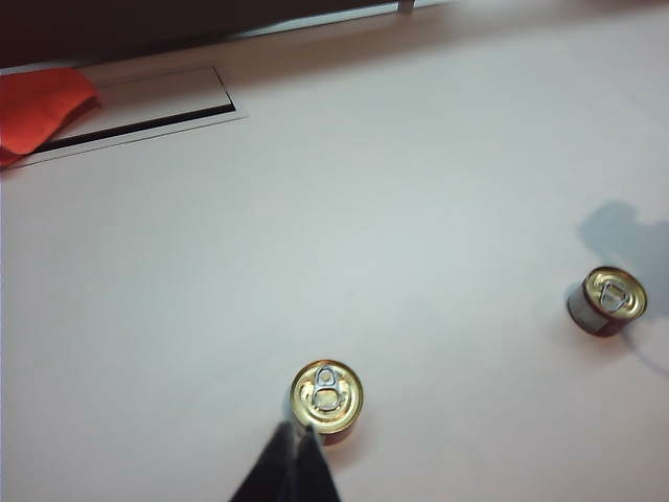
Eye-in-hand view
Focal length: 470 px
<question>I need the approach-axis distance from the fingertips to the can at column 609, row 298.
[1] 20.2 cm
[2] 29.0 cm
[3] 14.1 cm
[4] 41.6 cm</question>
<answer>2</answer>
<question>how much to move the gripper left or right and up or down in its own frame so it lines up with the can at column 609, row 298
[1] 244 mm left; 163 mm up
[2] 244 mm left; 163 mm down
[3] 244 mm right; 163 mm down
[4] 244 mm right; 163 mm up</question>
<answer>3</answer>
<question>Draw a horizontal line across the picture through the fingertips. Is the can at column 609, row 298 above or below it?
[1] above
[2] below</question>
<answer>1</answer>
